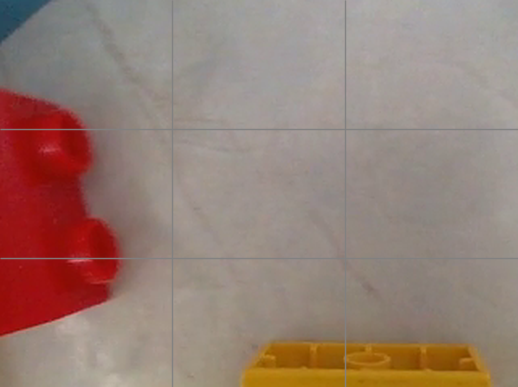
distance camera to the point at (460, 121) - 3.6 in.
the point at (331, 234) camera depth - 3.7 in.
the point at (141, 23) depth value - 4.0 in.
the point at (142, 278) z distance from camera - 4.0 in.
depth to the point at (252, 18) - 3.8 in.
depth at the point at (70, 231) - 3.6 in.
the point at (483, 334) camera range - 3.5 in.
